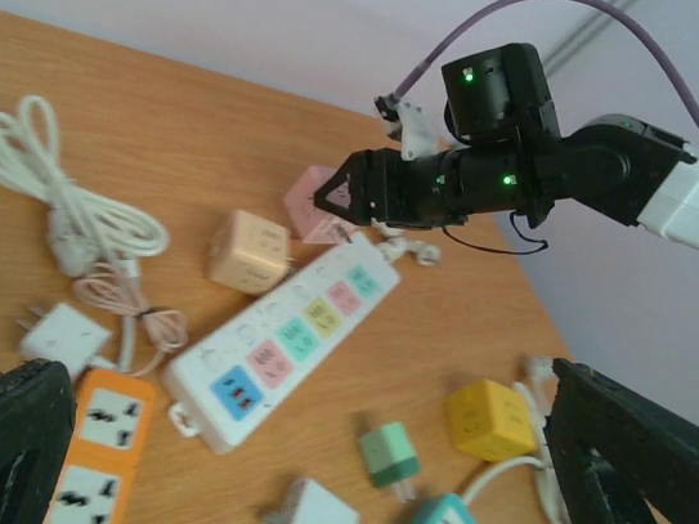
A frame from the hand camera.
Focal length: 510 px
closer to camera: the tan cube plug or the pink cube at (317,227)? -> the tan cube plug
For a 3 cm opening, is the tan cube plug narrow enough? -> no
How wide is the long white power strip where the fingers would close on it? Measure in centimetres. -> 7.7 cm
